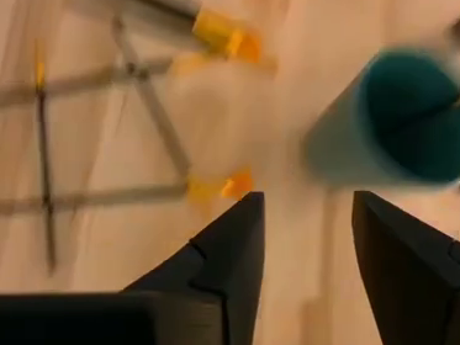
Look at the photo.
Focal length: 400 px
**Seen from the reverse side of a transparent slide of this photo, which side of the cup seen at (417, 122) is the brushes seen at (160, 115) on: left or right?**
Right.

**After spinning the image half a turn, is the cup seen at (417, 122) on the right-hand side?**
No.

